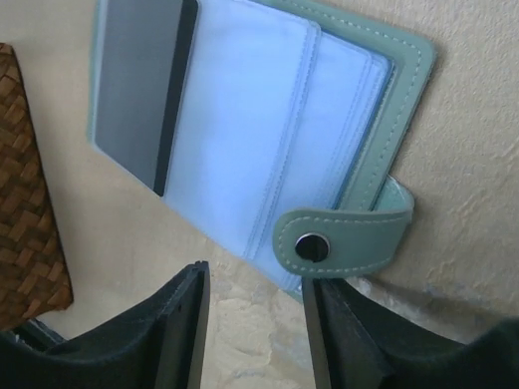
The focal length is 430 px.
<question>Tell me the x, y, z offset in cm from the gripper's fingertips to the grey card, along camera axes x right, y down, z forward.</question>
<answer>(-4.3, -10.2, 2.7)</answer>
